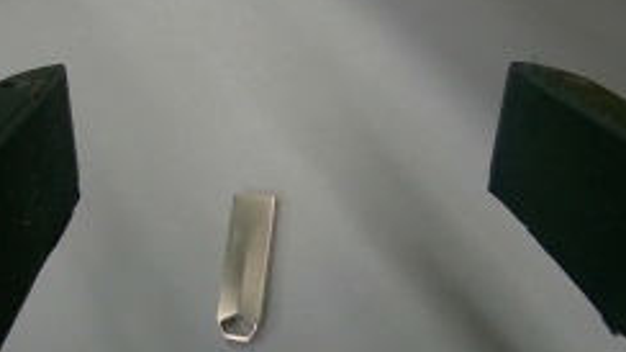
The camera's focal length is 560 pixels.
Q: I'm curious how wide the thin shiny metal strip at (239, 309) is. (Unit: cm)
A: 1.2
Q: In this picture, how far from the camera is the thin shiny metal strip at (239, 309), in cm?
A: 14.6
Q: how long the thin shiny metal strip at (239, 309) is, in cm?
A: 3.8
